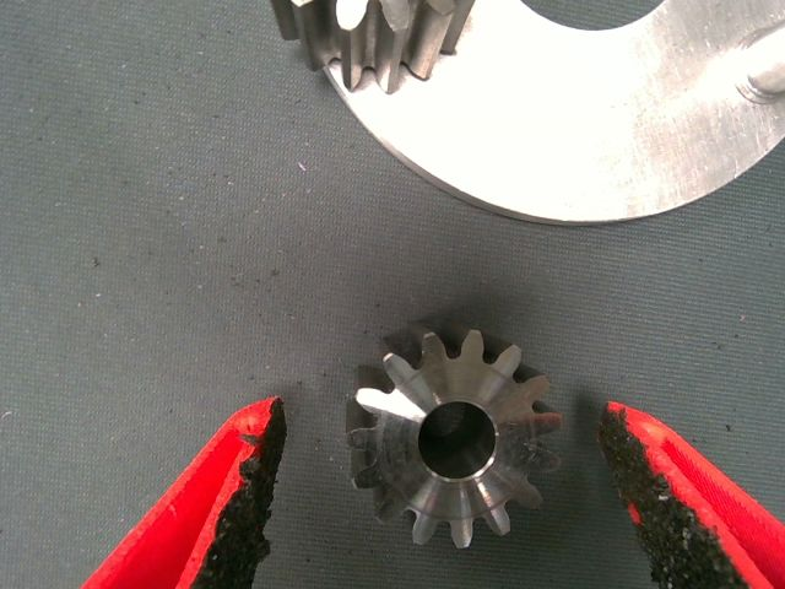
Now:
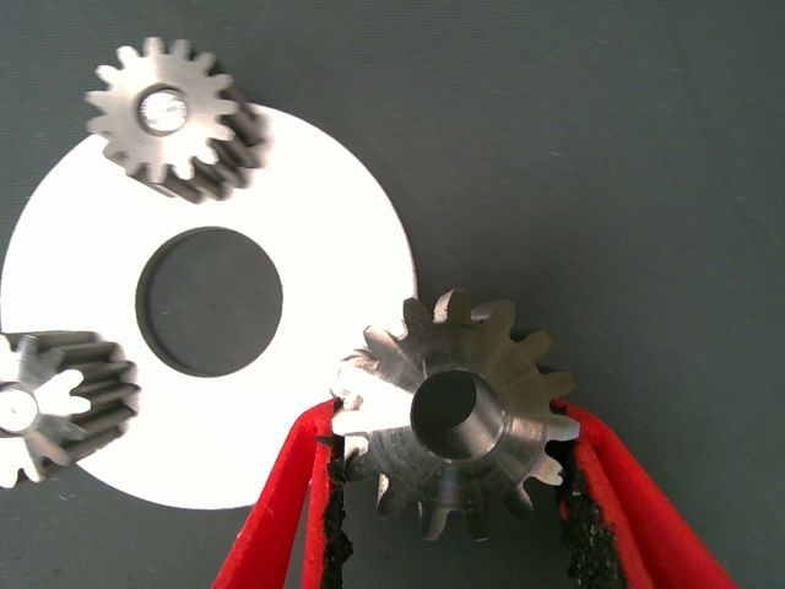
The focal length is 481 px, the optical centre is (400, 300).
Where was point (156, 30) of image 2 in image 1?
out of view
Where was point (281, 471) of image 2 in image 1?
on the gripper
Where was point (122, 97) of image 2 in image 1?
out of view
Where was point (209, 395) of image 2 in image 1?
[573, 51]
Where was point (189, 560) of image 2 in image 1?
[478, 291]
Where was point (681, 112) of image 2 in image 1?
out of view
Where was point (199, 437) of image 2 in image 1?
[549, 106]
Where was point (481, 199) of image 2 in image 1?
out of view
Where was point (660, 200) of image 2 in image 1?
out of view
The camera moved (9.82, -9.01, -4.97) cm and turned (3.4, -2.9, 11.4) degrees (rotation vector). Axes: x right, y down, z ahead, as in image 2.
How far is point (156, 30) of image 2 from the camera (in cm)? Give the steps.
In image 1: out of view, so can't triangulate
Depth by eye ≈ 17.2 cm
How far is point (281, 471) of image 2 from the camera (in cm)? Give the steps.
In image 1: it moves with the camera, so can't triangulate
Depth by eye ≈ 7.6 cm
